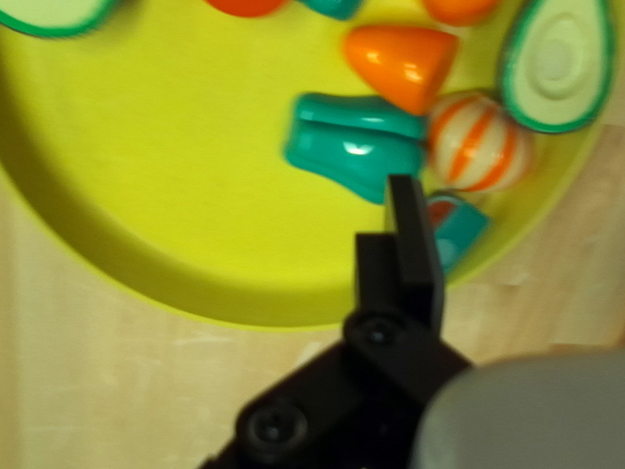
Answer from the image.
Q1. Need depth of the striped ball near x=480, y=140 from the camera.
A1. 0.266 meters.

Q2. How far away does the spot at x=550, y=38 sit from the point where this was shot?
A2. 0.254 meters.

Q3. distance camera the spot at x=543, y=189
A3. 0.293 meters.

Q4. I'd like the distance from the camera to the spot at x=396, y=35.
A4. 0.240 meters.

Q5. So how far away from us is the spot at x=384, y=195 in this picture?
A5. 0.278 meters.

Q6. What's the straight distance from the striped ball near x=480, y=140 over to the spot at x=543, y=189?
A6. 0.048 meters.

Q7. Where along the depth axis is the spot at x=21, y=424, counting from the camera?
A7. 0.341 meters.

